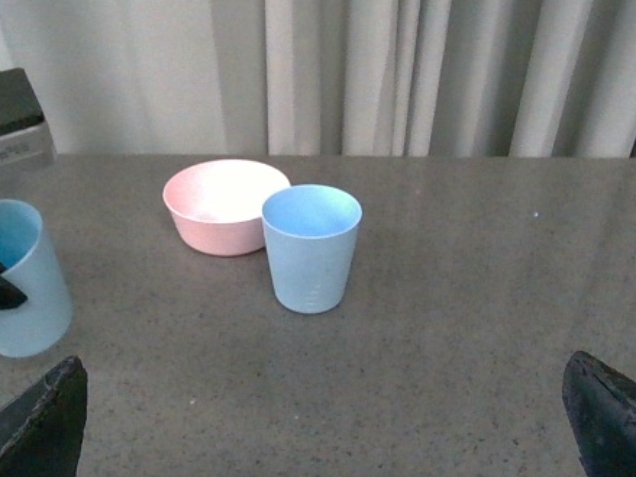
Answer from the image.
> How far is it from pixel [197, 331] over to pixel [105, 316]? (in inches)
3.1 inches
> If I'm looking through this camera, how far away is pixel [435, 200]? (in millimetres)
626 millimetres
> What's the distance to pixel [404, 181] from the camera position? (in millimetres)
659 millimetres
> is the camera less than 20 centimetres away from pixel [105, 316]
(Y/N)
N
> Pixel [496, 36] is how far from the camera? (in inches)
25.7 inches
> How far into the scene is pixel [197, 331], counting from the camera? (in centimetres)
44.4 centimetres
